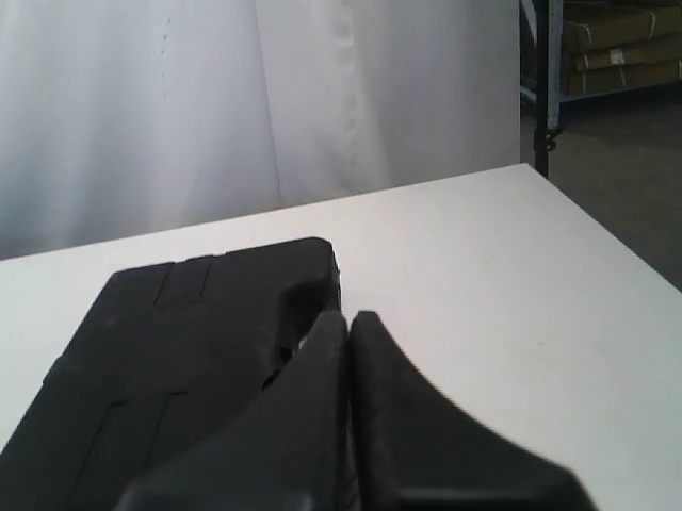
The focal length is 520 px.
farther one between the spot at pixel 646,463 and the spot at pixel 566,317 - The spot at pixel 566,317
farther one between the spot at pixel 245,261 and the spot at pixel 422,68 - The spot at pixel 422,68
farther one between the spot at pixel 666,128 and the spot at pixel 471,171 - The spot at pixel 666,128
